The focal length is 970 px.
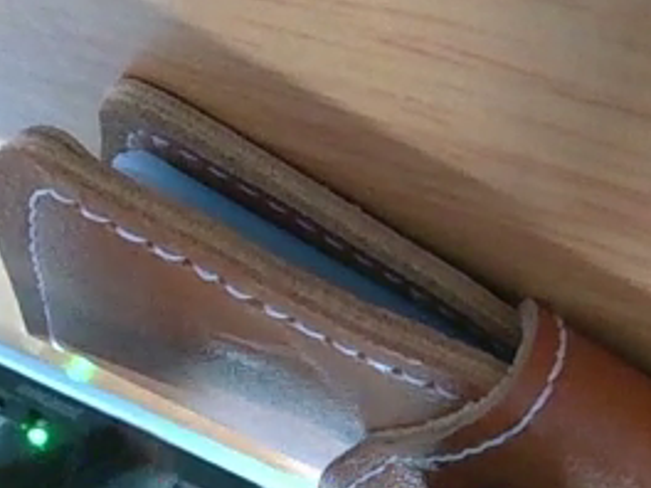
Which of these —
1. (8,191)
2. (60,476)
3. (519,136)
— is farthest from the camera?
(60,476)

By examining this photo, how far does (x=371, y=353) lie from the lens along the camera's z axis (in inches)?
3.08

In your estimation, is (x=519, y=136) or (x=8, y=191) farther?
(x=8, y=191)

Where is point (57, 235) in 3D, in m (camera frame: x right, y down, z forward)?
(-0.022, -0.001, 0.085)

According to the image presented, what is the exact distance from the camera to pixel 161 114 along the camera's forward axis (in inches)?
3.19

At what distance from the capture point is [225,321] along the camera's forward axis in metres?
0.085

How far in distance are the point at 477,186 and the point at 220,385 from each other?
44mm

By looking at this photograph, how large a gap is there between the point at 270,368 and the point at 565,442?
0.029m

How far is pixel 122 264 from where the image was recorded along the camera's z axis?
0.276 feet

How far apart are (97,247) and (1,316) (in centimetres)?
23.1

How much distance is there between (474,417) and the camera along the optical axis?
7.7 cm

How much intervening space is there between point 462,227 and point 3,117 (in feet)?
0.196

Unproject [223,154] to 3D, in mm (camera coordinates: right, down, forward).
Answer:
(-8, -7, 80)

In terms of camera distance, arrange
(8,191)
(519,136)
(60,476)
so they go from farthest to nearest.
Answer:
(60,476) > (8,191) > (519,136)

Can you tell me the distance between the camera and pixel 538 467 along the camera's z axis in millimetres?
78

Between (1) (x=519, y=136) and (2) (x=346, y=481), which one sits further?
(2) (x=346, y=481)

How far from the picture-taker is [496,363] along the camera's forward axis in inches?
3.06

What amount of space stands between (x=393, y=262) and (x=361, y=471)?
26 mm

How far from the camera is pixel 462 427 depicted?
0.258 feet

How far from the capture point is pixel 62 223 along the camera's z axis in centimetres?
8.2

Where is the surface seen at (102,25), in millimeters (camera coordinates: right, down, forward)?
(-17, -17, 78)

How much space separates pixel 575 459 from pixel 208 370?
0.134ft
